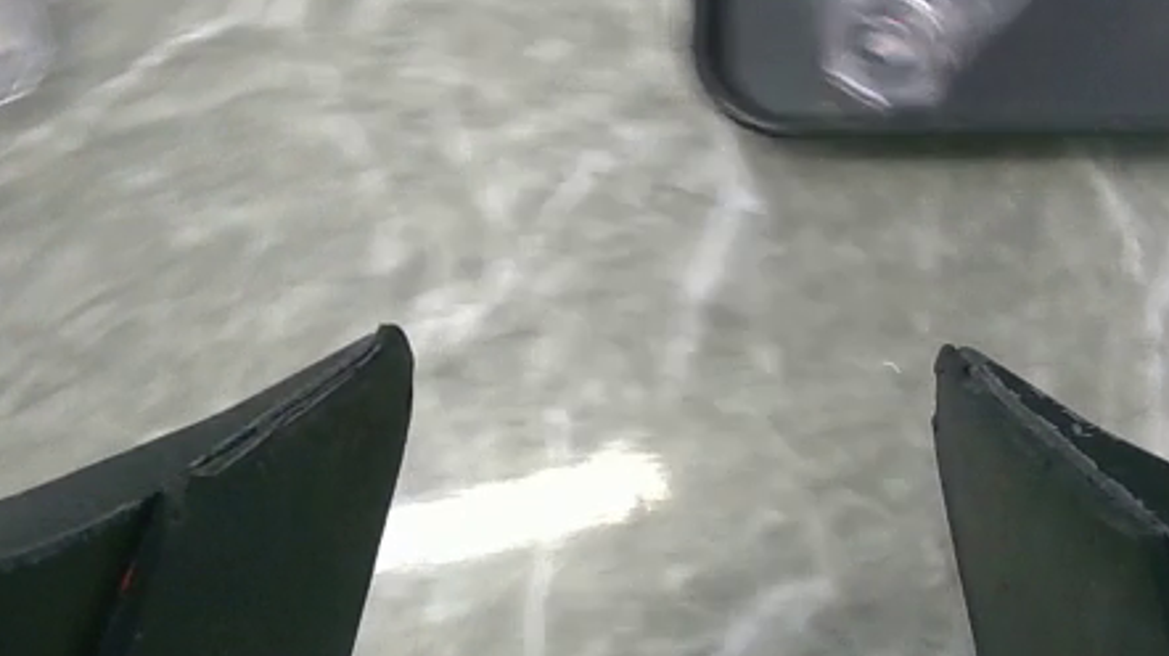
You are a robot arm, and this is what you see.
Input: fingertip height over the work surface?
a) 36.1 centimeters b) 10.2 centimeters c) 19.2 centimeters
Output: c
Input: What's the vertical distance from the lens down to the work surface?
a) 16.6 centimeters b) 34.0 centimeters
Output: b
